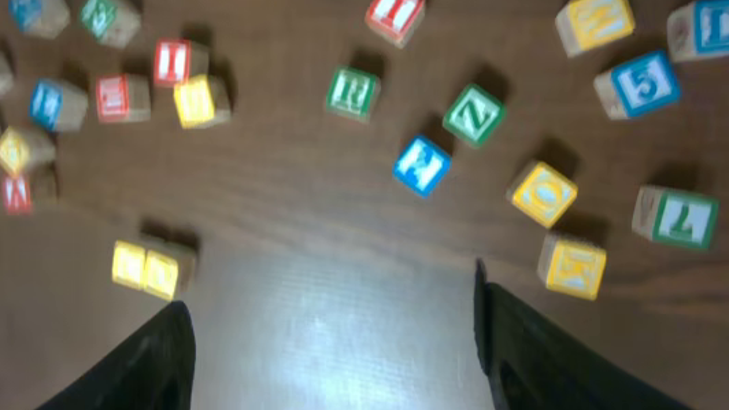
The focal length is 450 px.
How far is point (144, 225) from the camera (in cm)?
39.9
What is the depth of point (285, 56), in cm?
35.2
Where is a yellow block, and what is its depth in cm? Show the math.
Pixel: (543, 195)
Edge pixels: (529, 216), (560, 174)
Apparent span = sqrt((560 - 529)**2 + (216 - 174)**2) = 52 px
Actual span ~ 3.3 cm
Distance = focal length * actual span / apparent span = 450 * 3.3 / 52 = 28.6 cm
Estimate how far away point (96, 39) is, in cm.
39.7
